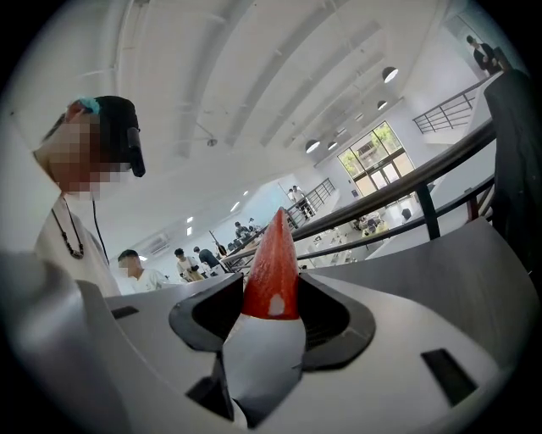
I need the actual distance from pixel (216,108) to pixel (346,131), not the on-screen one. Tell me briefly.
=> Just about 5.30 m.
I need the actual distance from pixel (286,264) to pixel (227,111), not the on-screen one. Tell me briefly.
=> Just about 2.94 m.
I need the actual distance from pixel (221,268) to pixel (175,125), not the on-screen one. Tell me briefly.
=> Just about 2.82 m.
What's the camera's distance to pixel (346,131)? Tell me briefly.
=> Pixel (346,131) sits about 4.52 m away.
Pixel (221,268) closer than 6 m to the lens? Answer yes or no.
=> yes
What distance separates pixel (227,111) from the camera? Tell me briefly.
=> Approximately 2.03 m.
Compute the depth of pixel (216,108) in camera coordinates. Tell me briefly.
=> Maybe 1.83 m.
Looking from the camera, how much further away is pixel (175,125) than pixel (320,229)? Tell me briefly.
=> It's 0.87 m farther away.
